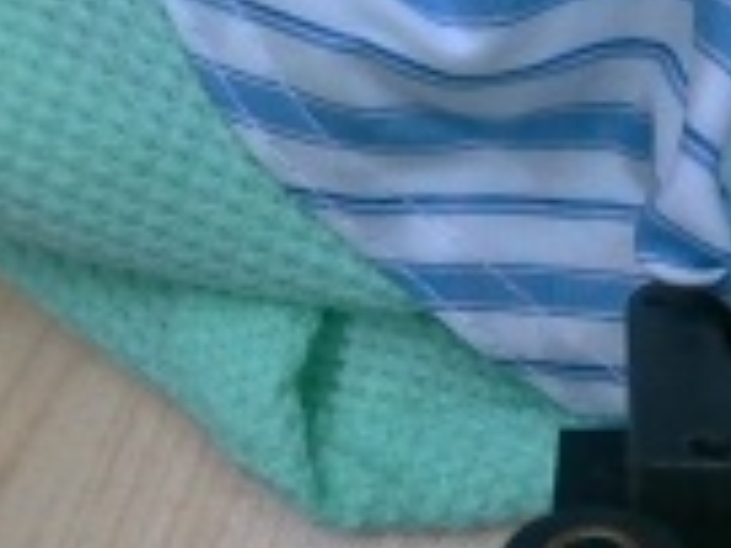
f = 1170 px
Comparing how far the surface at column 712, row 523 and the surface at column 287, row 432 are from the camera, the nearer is the surface at column 712, row 523.
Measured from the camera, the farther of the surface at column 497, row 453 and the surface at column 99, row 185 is the surface at column 99, row 185.
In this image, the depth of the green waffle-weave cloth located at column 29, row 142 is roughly 12.7 centimetres.
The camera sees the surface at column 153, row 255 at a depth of 12.7 centimetres.
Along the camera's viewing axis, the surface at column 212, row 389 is 12.5 centimetres out.
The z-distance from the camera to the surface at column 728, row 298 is 9.1 centimetres.
